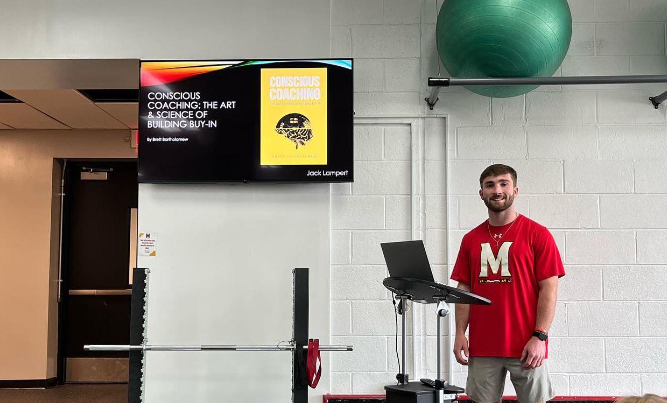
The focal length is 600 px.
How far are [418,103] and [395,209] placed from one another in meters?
0.64

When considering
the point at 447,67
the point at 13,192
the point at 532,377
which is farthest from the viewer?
the point at 13,192

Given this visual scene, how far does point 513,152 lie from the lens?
136 inches

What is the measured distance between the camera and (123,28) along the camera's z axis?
3596 mm

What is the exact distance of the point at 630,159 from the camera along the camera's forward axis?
3.45m

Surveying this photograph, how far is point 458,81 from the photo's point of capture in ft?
9.97

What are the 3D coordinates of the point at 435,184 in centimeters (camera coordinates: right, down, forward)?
(59, -10, 346)

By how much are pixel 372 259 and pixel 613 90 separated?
1723 mm

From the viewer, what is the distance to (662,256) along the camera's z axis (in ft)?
11.1

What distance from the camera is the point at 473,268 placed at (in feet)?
9.35

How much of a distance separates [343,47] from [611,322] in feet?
7.25

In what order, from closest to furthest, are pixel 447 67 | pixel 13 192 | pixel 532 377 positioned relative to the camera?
1. pixel 532 377
2. pixel 447 67
3. pixel 13 192

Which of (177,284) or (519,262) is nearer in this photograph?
(519,262)

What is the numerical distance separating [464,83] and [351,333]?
4.99 ft

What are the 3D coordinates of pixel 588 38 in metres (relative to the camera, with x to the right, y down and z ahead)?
(1.51, -0.96, 3.52)

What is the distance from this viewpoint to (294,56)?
11.7 ft

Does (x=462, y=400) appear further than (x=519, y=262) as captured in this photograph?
Yes

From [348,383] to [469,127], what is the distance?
1.64 metres

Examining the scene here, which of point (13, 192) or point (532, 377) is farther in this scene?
point (13, 192)

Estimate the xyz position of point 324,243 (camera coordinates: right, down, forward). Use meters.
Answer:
(-0.05, 0.24, 3.45)

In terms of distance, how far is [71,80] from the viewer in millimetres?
3999

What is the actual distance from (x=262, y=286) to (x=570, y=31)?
218 cm

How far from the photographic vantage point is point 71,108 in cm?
537
